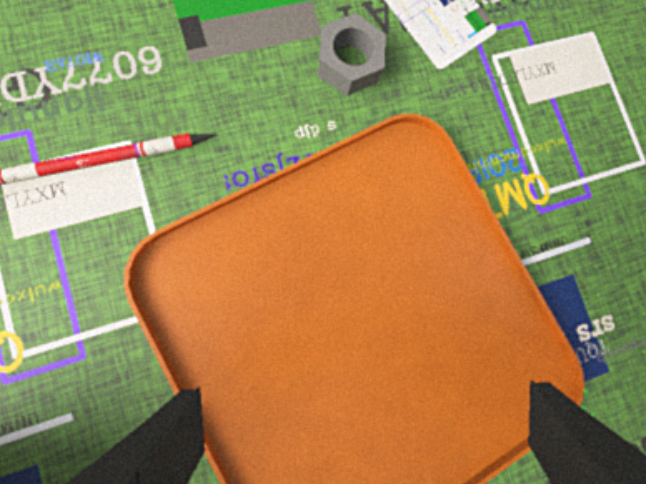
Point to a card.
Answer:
(430, 0)

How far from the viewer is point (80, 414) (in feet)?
0.820

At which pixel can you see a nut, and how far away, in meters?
(355,39), 0.277 meters

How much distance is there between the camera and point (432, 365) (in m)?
0.262

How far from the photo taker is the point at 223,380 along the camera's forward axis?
0.254 meters

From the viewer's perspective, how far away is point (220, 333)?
25.6cm

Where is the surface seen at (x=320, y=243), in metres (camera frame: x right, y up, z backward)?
(0.000, -0.001, -0.266)

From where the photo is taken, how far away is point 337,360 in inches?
10.19

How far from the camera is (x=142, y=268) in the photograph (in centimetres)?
25.8

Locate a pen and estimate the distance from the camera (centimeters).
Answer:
[72,163], 25.7 centimeters

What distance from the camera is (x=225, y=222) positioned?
0.264m

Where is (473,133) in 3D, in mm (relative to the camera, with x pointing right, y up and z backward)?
(100, 71, -285)

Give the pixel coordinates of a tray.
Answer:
(350, 346)

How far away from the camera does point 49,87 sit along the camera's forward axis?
0.269 m
